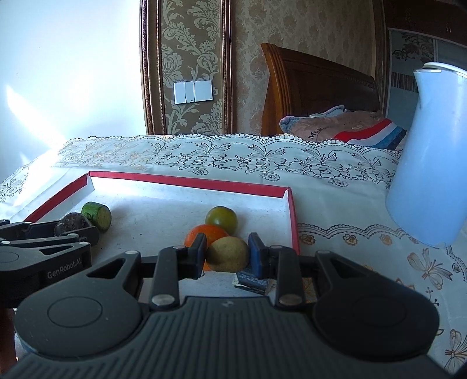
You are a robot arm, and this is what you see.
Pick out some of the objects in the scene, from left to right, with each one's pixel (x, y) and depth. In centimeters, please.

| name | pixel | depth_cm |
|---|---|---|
| green cucumber piece | [99, 215] | 22.2 |
| white light switch | [179, 88] | 79.8 |
| white light switch | [189, 87] | 82.1 |
| white light switch | [203, 89] | 85.5 |
| orange fruit | [212, 233] | 18.5 |
| green round fruit | [224, 217] | 21.4 |
| wooden bed headboard | [300, 84] | 108.1 |

